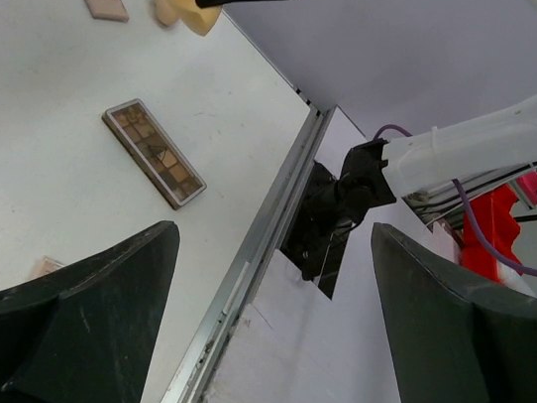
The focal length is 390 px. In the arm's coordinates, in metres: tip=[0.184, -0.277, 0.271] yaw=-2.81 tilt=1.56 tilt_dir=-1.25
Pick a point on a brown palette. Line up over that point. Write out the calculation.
Brown palette: pixel (153, 152)
Where the gripper would land: (59, 359)
Gap right in the picture ~ 0.019 m
Gap up in the picture ~ 0.220 m
Picture right, in the arm's axes = (cos(yaw), sin(yaw)) = (cos(-2.81), sin(-2.81)) = (-0.946, -0.326)
Picture up, in the arm's axes = (-sin(yaw), cos(yaw)) = (0.326, -0.946)
Move = gap right * picture right + gap up * picture up = 0.019 * (-0.946, -0.326) + 0.220 * (0.326, -0.946) = (0.054, -0.214) m
Target = tip + move = (0.184, -0.277) + (0.054, -0.214) = (0.238, -0.491) m
Distance to move = sqrt(0.054**2 + (-0.214)**2) = 0.221 m
Already lined up (within 0.02 m)? 0.221 >= 0.02, so no
